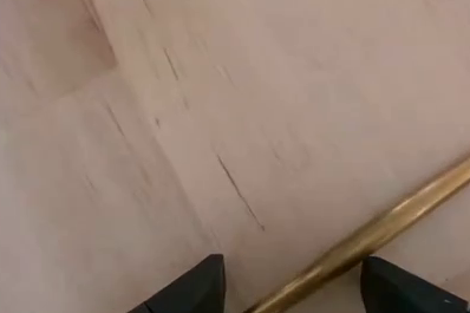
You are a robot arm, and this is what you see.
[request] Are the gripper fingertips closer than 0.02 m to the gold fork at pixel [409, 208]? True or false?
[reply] False
